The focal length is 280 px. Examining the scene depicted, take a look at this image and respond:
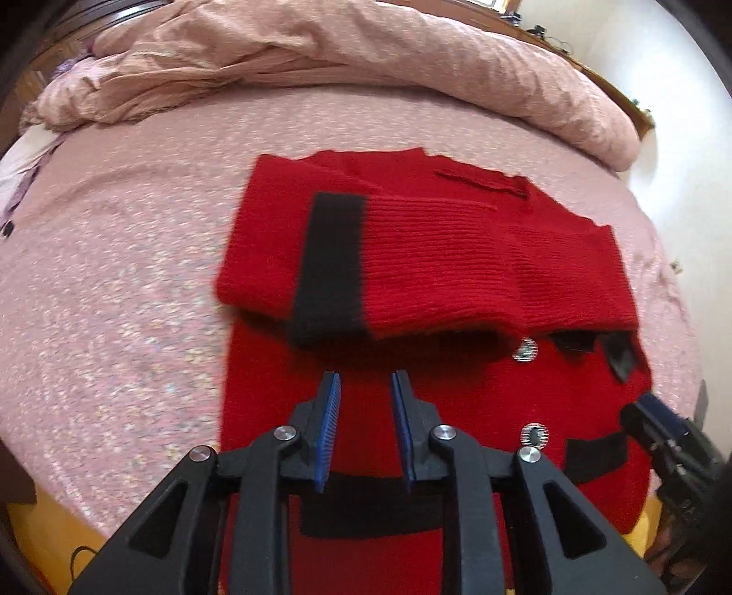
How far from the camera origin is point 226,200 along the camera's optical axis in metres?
0.228

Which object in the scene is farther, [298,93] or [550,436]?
[298,93]

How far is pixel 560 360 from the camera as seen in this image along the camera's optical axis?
0.200 meters

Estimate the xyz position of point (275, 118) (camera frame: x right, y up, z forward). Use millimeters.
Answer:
(-124, 255, 302)

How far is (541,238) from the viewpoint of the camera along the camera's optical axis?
24.9cm

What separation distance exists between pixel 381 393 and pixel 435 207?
0.129 meters

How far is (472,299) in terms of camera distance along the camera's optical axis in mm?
146

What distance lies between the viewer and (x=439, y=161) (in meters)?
0.292

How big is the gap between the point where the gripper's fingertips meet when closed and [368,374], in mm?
42

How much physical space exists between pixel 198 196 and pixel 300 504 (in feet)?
0.902

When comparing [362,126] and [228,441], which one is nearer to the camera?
[228,441]

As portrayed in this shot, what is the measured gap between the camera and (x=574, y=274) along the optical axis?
0.227m

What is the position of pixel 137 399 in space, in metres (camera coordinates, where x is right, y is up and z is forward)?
(-0.162, -0.065, 0.141)

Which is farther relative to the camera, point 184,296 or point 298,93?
point 298,93

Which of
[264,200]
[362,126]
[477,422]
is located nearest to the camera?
[477,422]

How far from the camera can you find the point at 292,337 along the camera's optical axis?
146 mm

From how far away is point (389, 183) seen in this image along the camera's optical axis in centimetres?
25.4

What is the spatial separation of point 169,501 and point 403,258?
0.524 ft

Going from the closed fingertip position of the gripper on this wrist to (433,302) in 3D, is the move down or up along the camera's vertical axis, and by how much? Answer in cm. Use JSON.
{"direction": "up", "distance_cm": 3.7}

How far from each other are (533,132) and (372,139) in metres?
0.399

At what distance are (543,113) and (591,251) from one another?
36.7cm

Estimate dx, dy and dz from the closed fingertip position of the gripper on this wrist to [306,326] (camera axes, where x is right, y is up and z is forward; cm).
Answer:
(-3.1, 2.5, 1.3)

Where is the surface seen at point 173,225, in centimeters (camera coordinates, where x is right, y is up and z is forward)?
(-17.8, 7.5, 20.6)

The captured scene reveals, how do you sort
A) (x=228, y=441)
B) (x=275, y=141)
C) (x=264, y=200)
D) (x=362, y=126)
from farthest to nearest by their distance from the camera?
(x=362, y=126) > (x=275, y=141) > (x=264, y=200) > (x=228, y=441)

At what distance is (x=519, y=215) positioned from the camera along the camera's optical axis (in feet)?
0.906

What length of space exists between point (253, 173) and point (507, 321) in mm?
222

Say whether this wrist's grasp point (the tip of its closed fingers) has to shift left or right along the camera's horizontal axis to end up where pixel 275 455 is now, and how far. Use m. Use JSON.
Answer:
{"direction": "left", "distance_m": 0.025}
